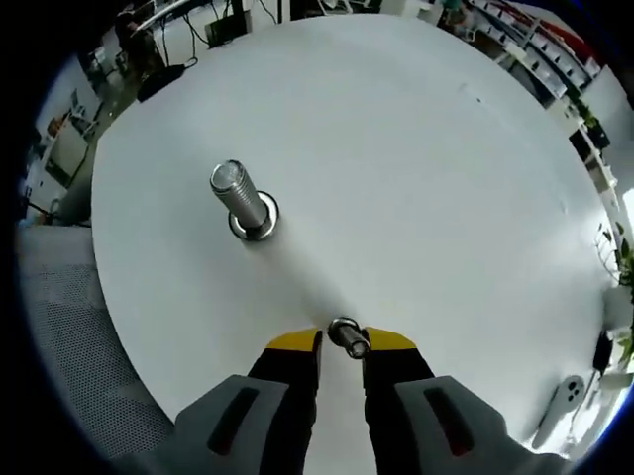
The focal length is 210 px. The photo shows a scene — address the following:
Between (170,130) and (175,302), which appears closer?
(175,302)

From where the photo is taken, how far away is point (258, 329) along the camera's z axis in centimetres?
12.9

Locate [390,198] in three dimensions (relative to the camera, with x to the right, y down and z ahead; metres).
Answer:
(0.047, -0.032, 0.166)

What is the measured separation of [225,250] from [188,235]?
4.1 centimetres

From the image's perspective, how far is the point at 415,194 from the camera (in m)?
0.17

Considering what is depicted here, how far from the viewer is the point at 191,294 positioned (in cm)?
13.1

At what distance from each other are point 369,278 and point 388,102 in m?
0.20

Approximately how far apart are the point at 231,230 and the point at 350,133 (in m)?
0.14

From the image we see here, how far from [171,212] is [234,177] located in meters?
0.12

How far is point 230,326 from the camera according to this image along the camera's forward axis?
0.13 meters

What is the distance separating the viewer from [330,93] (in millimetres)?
204

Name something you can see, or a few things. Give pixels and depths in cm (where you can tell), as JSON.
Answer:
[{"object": "stud", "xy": [241, 199], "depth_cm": 10.0}, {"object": "small silver ring-shaped washer", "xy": [344, 333]}]

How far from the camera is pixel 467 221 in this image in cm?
16.7

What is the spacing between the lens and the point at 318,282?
0.14 meters

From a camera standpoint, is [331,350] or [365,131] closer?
[331,350]

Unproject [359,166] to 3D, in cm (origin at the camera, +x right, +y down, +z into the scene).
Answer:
(2.2, -6.1, 17.3)

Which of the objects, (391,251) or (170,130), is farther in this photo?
(170,130)

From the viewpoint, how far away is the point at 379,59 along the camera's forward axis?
9.79 inches
